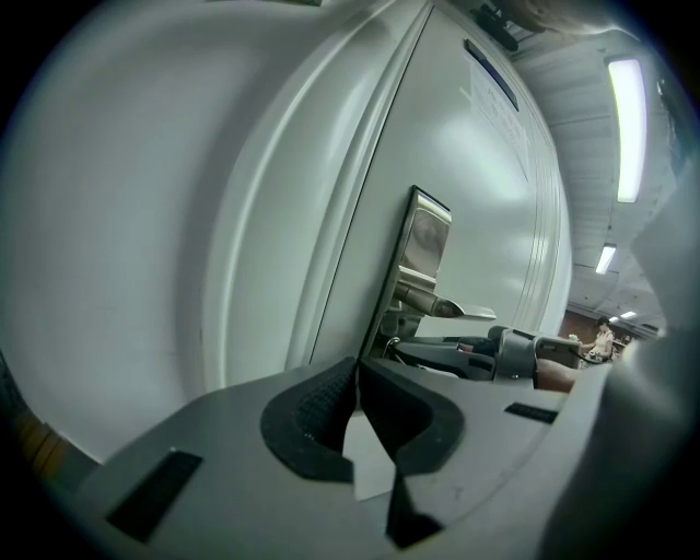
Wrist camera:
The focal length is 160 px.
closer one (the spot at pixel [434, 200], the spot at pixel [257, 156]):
spot at pixel [257, 156]
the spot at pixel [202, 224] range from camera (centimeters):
10
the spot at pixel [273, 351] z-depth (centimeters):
15
